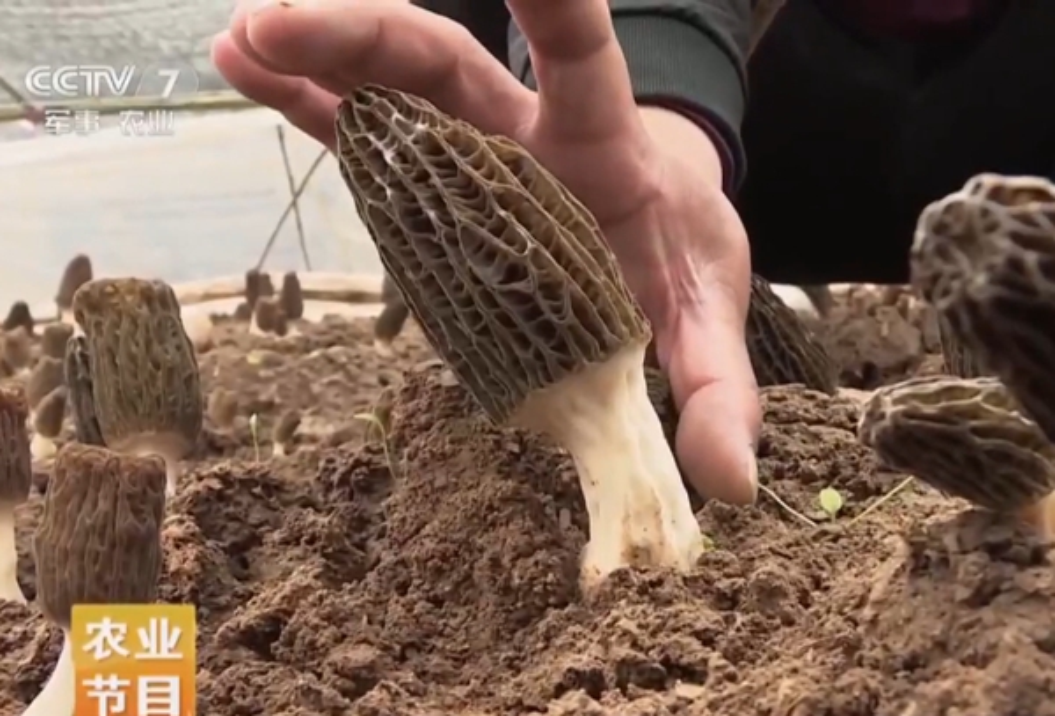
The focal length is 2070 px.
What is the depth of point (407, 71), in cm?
58.4
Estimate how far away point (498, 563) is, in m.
0.508
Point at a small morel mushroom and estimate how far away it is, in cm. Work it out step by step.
Pixel: (523, 312)
Opposite edges: (371, 87), (691, 565)
Apparent size = sqrt((691 - 371)^2 + (565 - 87)^2) = 575 px
Physical size: about 13.6 cm
Depth = focal length * physical size / apparent size = 2070 * 13.6 / 575 = 49.0 cm
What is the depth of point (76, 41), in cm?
84.2
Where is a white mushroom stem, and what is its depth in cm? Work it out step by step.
Pixel: (619, 467)
Opposite edges: (582, 372), (658, 565)
Apparent size = sqrt((658 - 582)^2 + (565 - 372)^2) = 207 px
Physical size: about 5.0 cm
Depth = focal length * physical size / apparent size = 2070 * 5.0 / 207 = 50.0 cm
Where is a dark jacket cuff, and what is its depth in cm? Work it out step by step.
Pixel: (676, 78)
Opposite edges: (514, 32), (742, 113)
Apparent size = sqrt((742 - 514)^2 + (113 - 32)^2) = 242 px
Physical size: about 8.0 cm
Depth = focal length * physical size / apparent size = 2070 * 8.0 / 242 = 68.4 cm
